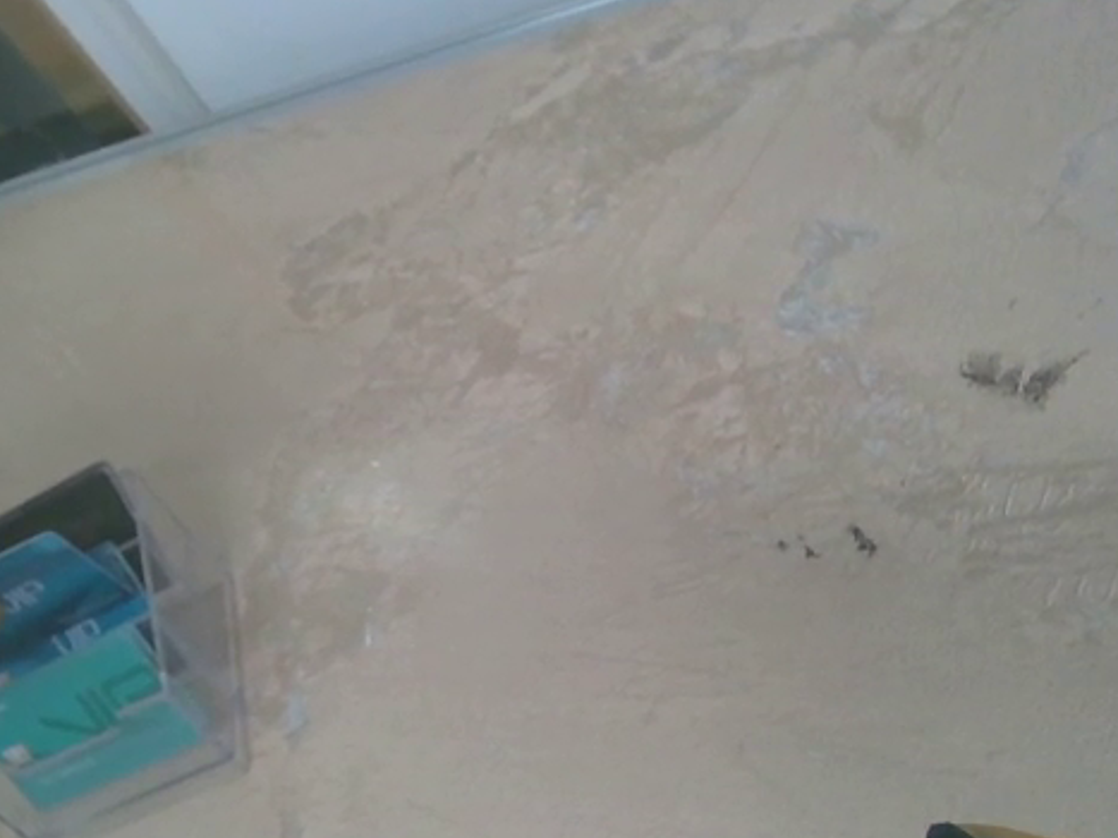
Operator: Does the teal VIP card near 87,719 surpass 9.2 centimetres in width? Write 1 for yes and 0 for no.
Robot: 0
